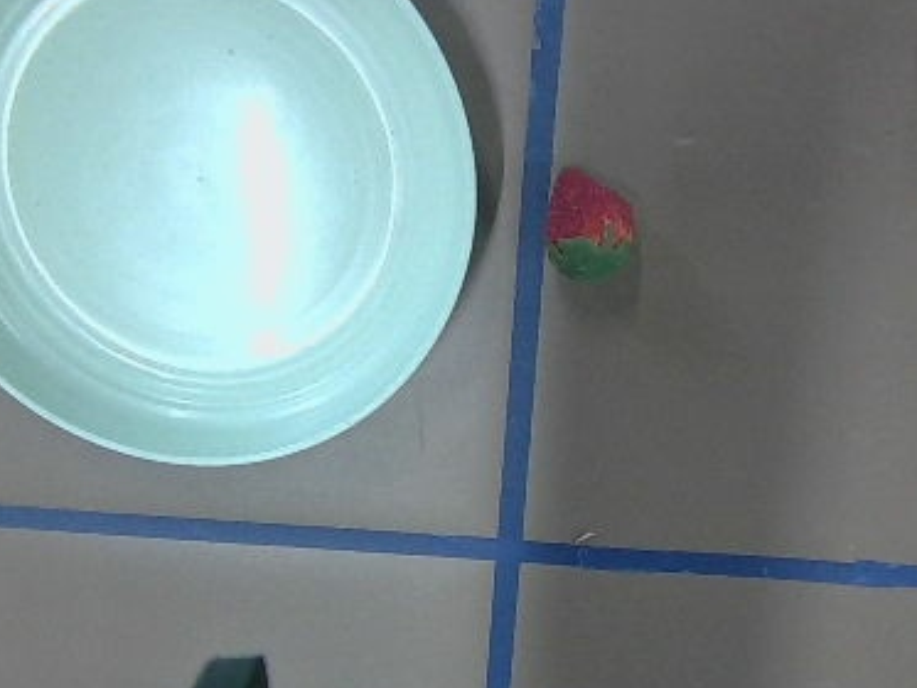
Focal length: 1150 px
(1) With columns numbered from the left edge, is the column shift that would bring the plate located at (180, 151) to the centre negative or positive?
[A] positive [B] negative
Solution: A
(2) Because of the plate located at (180, 151), which side of the frame is the risky lane, right or left?
[A] right [B] left
Solution: B
